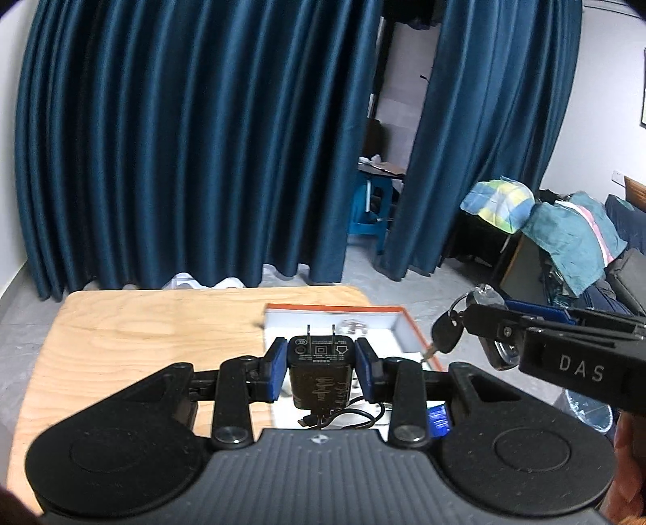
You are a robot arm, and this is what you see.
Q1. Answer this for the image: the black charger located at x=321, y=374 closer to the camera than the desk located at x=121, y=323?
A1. yes

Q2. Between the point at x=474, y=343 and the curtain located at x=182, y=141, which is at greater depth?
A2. the point at x=474, y=343

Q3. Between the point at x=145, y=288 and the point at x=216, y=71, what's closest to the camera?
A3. the point at x=216, y=71

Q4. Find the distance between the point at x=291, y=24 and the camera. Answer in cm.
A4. 68.2 cm

